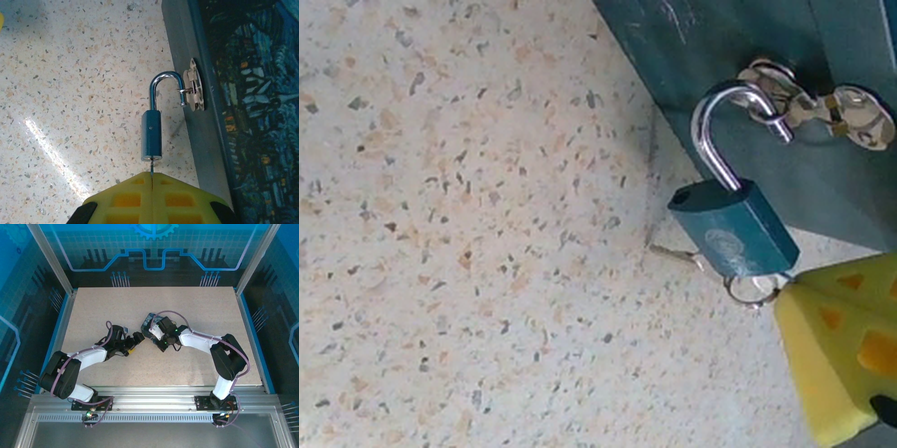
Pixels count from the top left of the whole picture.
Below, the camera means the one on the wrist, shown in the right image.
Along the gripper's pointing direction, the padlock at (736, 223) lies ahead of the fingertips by 7 cm.
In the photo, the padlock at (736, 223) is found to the right of the gripper.
